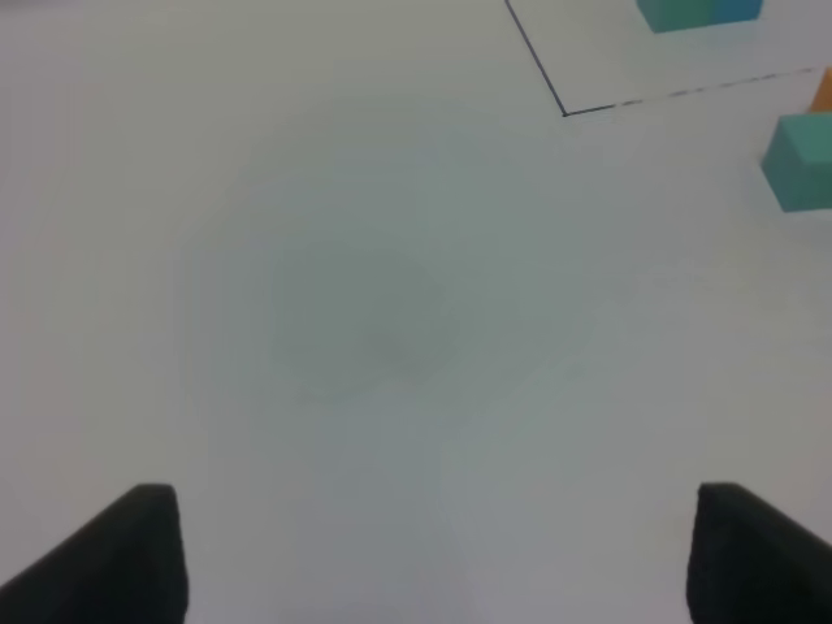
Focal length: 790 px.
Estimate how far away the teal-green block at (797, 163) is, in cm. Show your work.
Physical size ≈ 6.1 cm
Edges: (797, 116), (797, 211)
Size in pixels = 211 - 116 = 95 px
Distance from the camera = focal length × physical size / size in pixels = 790 × 6.1 / 95 = 50.7 cm
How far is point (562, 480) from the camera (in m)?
0.39
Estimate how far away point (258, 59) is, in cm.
58.9
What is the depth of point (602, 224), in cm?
48.0
